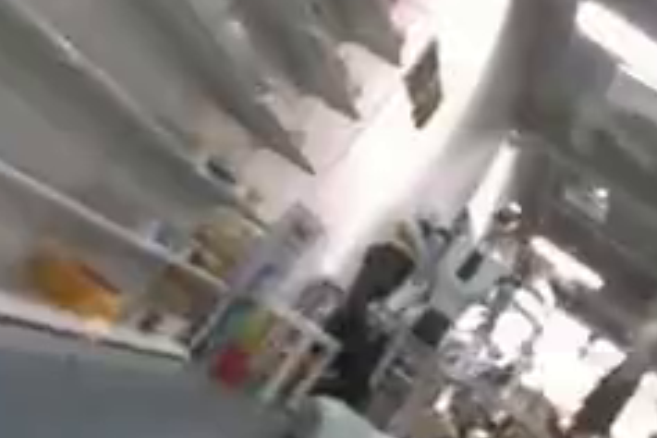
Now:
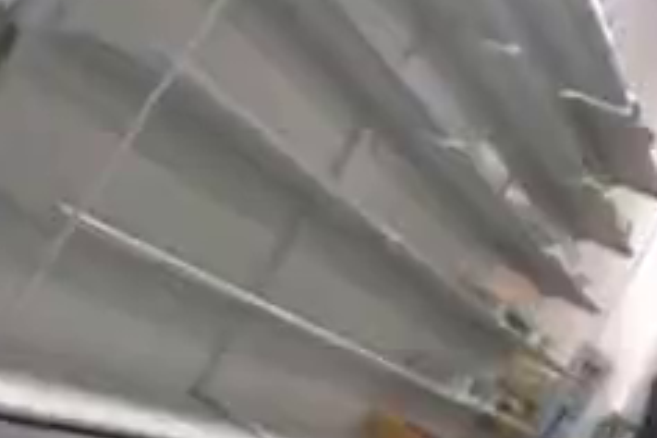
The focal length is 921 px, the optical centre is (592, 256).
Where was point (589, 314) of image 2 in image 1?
[303, 173]
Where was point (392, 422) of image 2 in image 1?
[63, 265]
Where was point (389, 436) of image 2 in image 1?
[59, 280]
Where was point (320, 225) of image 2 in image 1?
out of view
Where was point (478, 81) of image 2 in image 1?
out of view
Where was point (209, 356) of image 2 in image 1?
out of view
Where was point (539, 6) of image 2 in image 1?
out of view
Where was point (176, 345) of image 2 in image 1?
out of view
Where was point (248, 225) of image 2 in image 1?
out of view
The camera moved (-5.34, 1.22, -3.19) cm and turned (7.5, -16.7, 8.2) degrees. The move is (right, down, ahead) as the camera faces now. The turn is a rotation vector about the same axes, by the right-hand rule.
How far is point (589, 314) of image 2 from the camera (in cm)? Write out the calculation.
Same point in image 1: (303, 173)
Lens distortion: small
Without the rotation = (303, 173) rotated by (-7.5, 16.7, -8.2) degrees = (580, 317)
Parallax in x = 580 - 589 = -9 px, too small to triangulate
Estimated depth ~ 487.0 cm
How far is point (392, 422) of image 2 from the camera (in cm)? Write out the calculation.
Same point in image 1: (63, 265)
Lens distortion: small
Without the rotation = (63, 265) rotated by (-7.5, 16.7, -8.2) degrees = (385, 430)
Parallax in y = 430 - 422 = 8 px, too small to triangulate
Estimated depth ~ 347.9 cm
